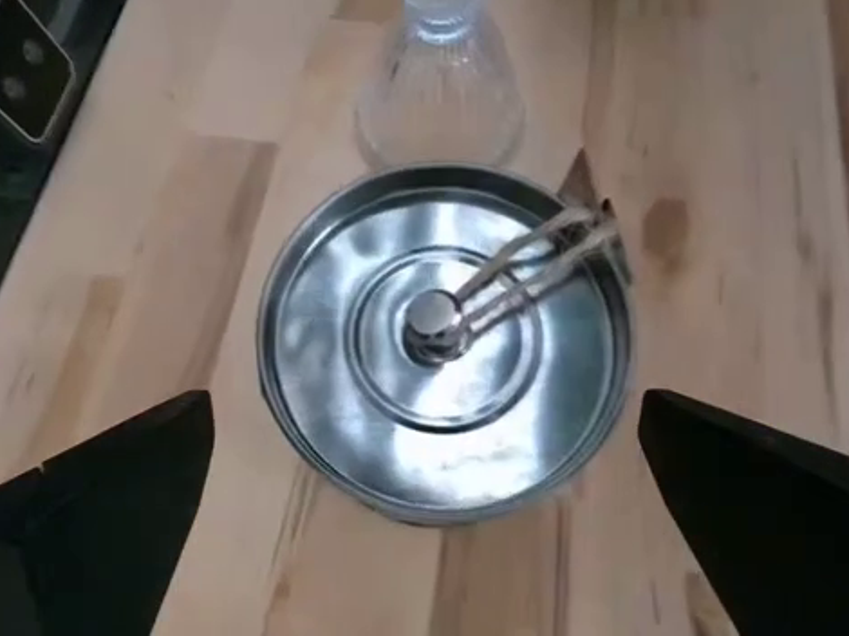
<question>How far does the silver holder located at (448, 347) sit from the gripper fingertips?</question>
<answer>around 1.6 centimeters</answer>
